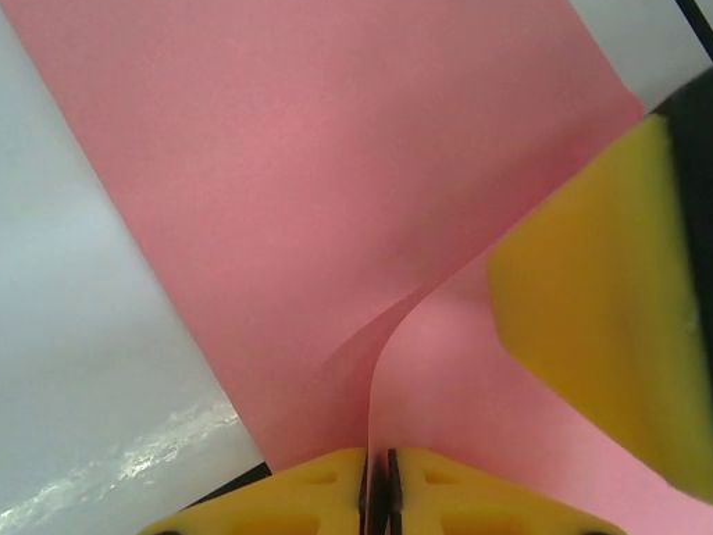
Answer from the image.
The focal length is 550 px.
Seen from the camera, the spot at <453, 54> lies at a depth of 4.1 inches.
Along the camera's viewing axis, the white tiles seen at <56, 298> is 3.7 inches out.
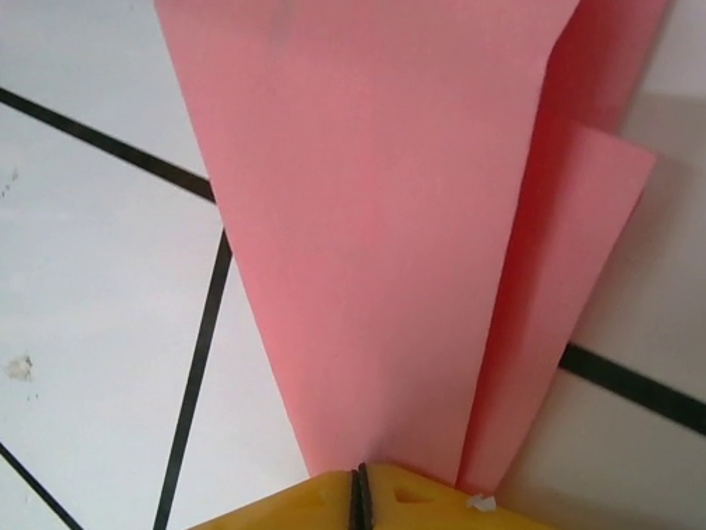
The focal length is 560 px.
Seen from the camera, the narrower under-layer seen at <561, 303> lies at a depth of 2.9 inches.
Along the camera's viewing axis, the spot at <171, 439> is 4.8 inches out.
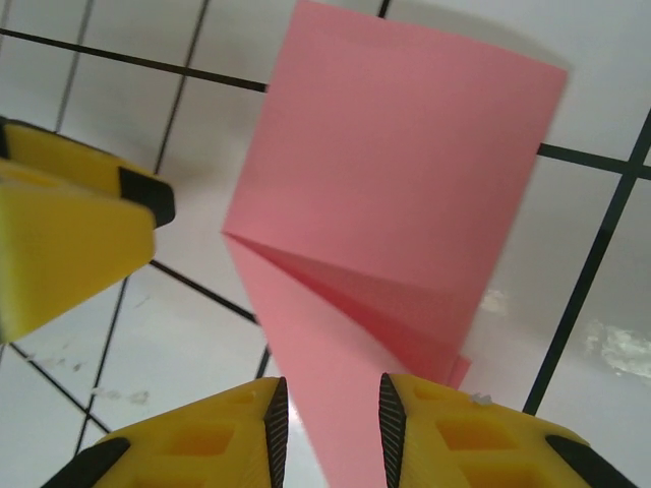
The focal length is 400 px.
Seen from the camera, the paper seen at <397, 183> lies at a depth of 6.1 inches.
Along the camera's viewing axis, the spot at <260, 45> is 7.3 inches out.
